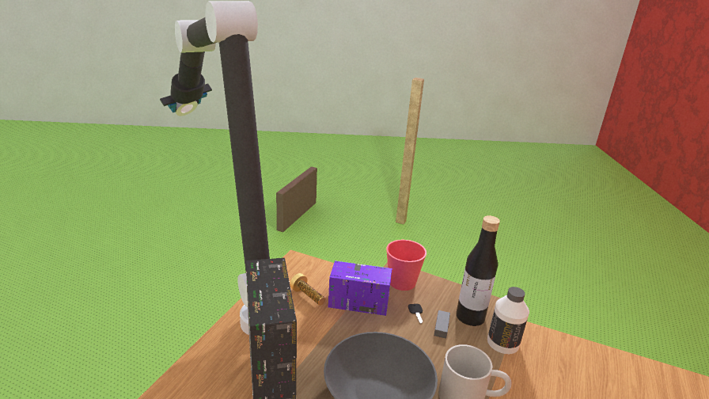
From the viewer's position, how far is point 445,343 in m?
0.953

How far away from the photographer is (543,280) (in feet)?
8.533

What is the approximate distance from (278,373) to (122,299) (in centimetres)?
183.0

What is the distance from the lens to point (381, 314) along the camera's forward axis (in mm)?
1013

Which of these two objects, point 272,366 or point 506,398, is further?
point 506,398

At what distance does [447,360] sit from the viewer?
0.835m

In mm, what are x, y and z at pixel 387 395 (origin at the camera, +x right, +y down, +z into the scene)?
(55, 328, 831)

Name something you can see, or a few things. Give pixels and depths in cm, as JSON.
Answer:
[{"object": "box", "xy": [359, 287], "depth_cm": 99.0}, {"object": "key", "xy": [415, 310], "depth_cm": 102.9}, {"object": "cup", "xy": [403, 268], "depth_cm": 105.3}, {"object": "bottle", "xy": [479, 275], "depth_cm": 94.8}]

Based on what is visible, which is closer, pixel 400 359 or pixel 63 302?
pixel 400 359

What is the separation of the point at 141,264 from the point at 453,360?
81.90 inches

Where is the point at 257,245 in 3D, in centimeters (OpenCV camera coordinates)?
(-17.2, 8.1, 88.0)

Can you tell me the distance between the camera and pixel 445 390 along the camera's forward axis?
81.6cm

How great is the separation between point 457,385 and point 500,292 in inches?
70.82

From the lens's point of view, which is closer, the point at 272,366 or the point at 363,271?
the point at 272,366

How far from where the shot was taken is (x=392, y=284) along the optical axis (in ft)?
3.592

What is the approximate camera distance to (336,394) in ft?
2.625

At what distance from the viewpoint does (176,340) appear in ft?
6.771

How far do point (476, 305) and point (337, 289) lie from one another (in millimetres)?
278
